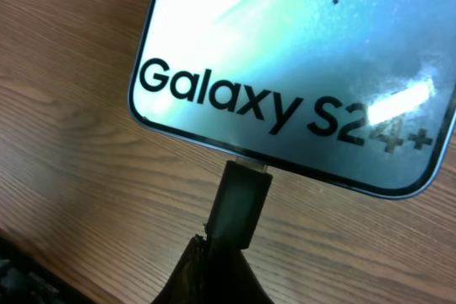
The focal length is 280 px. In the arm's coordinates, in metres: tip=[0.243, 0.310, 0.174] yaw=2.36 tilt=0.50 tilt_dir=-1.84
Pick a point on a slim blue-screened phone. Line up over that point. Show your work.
Slim blue-screened phone: at (315, 85)
Going straight down, the gripper lands at: (267, 187)
Error right in the image: about 0.029 m
Error up in the image: about 0.050 m
Image right, in the arm's axes = (cos(yaw), sin(yaw)) = (cos(2.36), sin(2.36)) = (-0.710, 0.704)
Image up, in the arm's axes = (-sin(yaw), cos(yaw)) = (-0.704, -0.710)
Move = error right * image right + error up * image up = 0.029 * (-0.710, 0.704) + 0.050 * (-0.704, -0.710) = (-0.056, -0.015) m
Goal = tip + move = (0.243, 0.310) + (-0.056, -0.015) = (0.187, 0.295) m
Distance to move = sqrt((-0.056)^2 + (-0.015)^2) = 0.058 m
Lined up before moving (within 0.02 m)? 0.058 >= 0.02, so no
